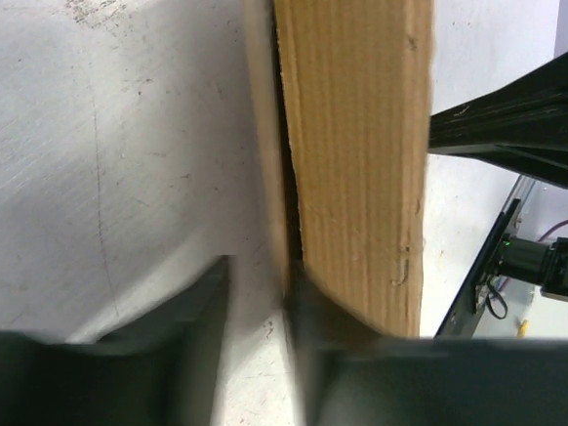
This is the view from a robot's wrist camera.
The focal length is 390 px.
How far is the surface at 249,30 from me, looking through this camera? Answer: approximately 0.166 meters
What is the direct line distance between the surface at 464,297 and the surface at 524,229? Answer: approximately 0.307 meters
Report the point-to-point distance between the surface at 481,224 and the surface at 143,163. Answer: approximately 0.474 meters
Work out how far the surface at 524,229 is from the camera's viewpoint. Answer: approximately 0.726 meters
Give me the range from the camera to the surface at 481,224. Answer: approximately 0.501 meters
quick q: the surface at 143,163 under 0.1 meters from the cam? Answer: no
Need depth of the surface at 494,301 from the camera. Answer: approximately 0.635 meters
